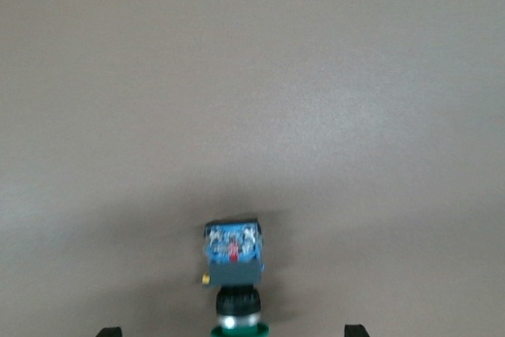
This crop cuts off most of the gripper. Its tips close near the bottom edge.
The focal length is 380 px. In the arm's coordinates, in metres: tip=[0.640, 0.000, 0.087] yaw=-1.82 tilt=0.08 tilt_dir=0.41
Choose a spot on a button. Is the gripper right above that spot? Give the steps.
Button: at (234, 283)
Where the gripper would land: (245, 286)
Error right in the picture ≈ -0.007 m
Error up in the picture ≈ 0.002 m
Picture right, in the arm's axes = (cos(yaw), sin(yaw)) = (cos(-1.82), sin(-1.82)) = (-0.247, -0.969)
Picture up, in the arm's axes = (-sin(yaw), cos(yaw)) = (0.969, -0.247)
Move = error right × picture right + error up × picture up = -0.007 × (-0.247, -0.969) + 0.002 × (0.969, -0.247) = (0.004, 0.006) m
New position = tip + move = (0.640, 0.000) + (0.004, 0.006) = (0.644, 0.006) m
Distance to move = √(0.004² + 0.006²) = 0.007 m
Lined up (within 0.02 m)? 0.007 < 0.02, so yes
